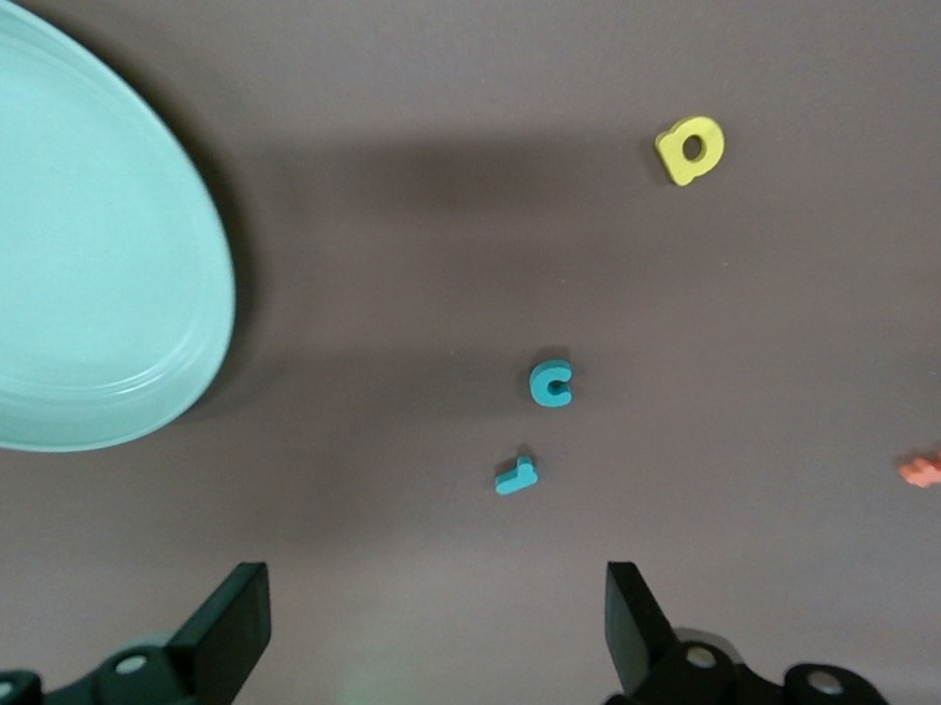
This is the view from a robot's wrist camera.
**Am I, at my fingertips, closer than 6 inches to the green plate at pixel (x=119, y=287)?**
No.

